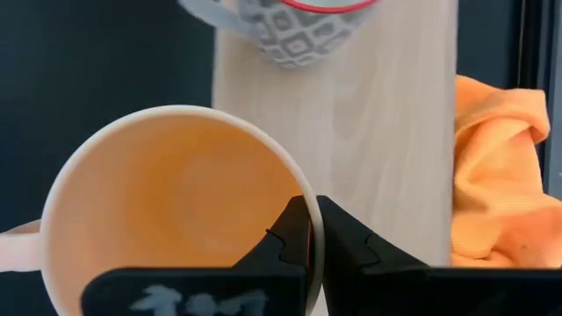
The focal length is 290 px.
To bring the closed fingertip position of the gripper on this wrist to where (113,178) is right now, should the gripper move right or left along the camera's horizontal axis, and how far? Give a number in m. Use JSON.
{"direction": "left", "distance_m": 0.075}

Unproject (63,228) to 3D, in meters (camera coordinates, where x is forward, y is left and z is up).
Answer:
(0.094, 0.073, -0.023)

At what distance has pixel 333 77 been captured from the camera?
0.765ft

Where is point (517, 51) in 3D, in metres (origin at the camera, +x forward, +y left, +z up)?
(0.287, -0.240, 0.110)

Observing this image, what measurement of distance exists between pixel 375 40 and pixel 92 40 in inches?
10.13

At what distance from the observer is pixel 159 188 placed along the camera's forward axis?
0.419ft

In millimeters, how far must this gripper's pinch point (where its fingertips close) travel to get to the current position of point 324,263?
28

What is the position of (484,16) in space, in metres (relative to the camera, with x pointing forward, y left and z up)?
(0.289, -0.208, 0.147)

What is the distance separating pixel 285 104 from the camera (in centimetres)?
22.9

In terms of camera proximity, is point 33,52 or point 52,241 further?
point 33,52

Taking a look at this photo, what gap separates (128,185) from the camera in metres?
0.116

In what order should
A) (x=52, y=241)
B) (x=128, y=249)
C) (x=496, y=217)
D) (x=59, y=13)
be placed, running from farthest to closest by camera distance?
(x=59, y=13), (x=496, y=217), (x=128, y=249), (x=52, y=241)

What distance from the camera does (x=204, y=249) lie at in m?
0.137

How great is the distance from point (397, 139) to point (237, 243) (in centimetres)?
16.6

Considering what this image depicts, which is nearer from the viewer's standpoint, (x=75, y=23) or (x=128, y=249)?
(x=128, y=249)

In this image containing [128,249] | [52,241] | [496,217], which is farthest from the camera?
[496,217]

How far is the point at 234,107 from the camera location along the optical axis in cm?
22.3

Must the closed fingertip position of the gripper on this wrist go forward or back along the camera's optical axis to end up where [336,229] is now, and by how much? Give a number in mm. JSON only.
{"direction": "back", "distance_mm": 33}

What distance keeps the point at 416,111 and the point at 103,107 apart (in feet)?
0.921

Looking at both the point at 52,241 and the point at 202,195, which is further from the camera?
the point at 202,195

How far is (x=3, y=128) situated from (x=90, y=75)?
86 millimetres

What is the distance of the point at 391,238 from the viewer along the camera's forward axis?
241mm

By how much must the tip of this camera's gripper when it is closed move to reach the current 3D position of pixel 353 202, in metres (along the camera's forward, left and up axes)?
(0.133, -0.051, -0.018)

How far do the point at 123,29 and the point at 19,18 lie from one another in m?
0.086

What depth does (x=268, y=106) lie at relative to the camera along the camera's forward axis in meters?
0.227

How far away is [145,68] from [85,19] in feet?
0.220

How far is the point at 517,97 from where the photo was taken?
0.237 meters
